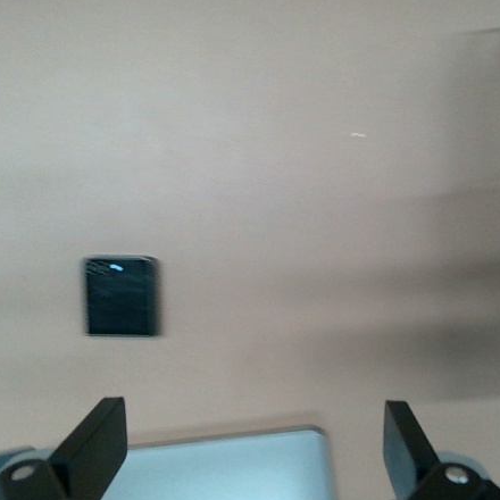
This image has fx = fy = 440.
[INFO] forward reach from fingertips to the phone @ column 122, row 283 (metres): 0.289
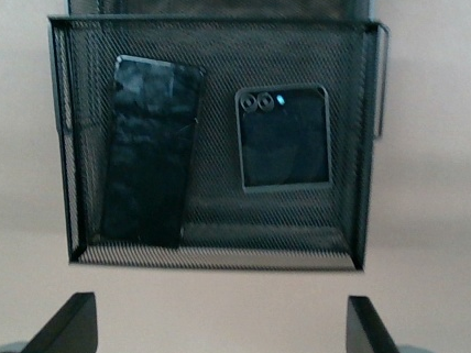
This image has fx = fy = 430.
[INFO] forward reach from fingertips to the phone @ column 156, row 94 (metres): 0.188
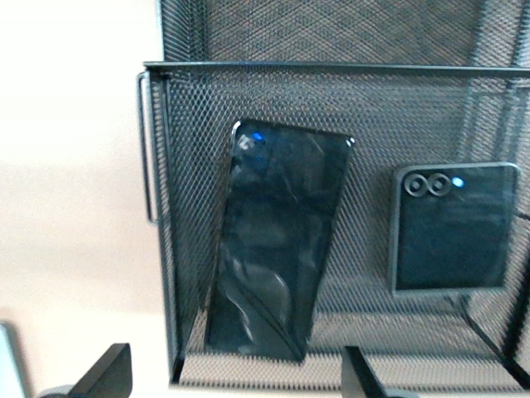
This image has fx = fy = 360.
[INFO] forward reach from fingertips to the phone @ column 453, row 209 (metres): 0.055
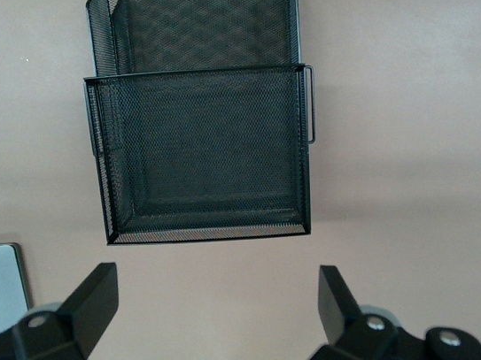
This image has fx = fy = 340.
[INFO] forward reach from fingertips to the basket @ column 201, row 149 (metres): 0.379
